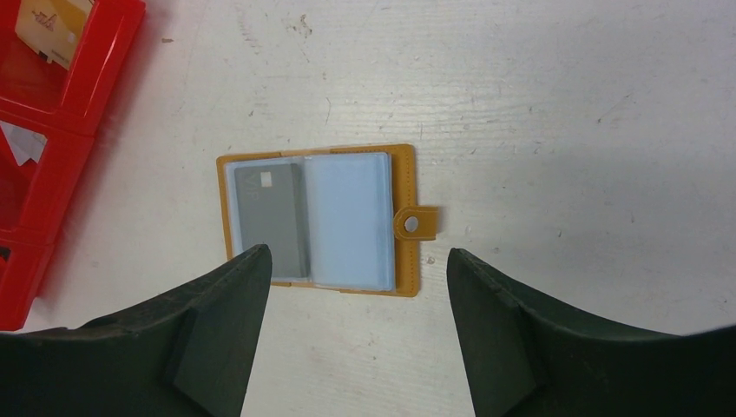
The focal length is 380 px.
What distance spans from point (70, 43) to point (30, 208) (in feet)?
0.492

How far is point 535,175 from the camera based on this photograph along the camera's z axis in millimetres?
228

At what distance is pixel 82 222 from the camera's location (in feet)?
1.228

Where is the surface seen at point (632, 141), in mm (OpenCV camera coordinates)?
(150, -37, 209)

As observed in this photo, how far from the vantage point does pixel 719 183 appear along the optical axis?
19.8 centimetres

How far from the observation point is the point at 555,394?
67mm

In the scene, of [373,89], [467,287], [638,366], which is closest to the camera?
[638,366]

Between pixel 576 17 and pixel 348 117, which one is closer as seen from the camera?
pixel 576 17

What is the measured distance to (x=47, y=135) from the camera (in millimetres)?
300

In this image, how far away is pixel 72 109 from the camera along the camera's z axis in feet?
0.971

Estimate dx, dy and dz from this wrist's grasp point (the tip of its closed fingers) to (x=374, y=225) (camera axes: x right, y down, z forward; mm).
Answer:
(9, -6, 105)

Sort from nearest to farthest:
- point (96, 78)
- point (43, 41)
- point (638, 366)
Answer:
point (638, 366) < point (96, 78) < point (43, 41)

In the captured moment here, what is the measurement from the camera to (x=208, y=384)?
0.089 meters

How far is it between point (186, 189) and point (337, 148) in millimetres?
148

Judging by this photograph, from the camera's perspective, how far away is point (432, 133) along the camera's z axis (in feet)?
0.805

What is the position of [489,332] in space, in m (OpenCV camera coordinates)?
(0.033, 0.033, 0.101)

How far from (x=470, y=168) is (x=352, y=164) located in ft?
0.253

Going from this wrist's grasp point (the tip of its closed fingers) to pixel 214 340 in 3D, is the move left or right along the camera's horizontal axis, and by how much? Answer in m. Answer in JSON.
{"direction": "left", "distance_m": 0.034}

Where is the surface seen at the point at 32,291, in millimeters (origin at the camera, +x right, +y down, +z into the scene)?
(-334, 84, 374)

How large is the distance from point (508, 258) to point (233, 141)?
22.2 centimetres

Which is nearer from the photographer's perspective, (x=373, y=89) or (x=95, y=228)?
(x=373, y=89)

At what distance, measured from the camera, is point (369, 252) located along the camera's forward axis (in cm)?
25.8

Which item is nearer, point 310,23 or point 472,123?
point 472,123

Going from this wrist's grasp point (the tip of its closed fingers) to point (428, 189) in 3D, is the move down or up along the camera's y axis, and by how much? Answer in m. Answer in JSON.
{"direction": "up", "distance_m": 0.030}

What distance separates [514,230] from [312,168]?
0.140 metres

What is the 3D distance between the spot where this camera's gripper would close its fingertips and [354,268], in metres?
0.116

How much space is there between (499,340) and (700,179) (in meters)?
0.189
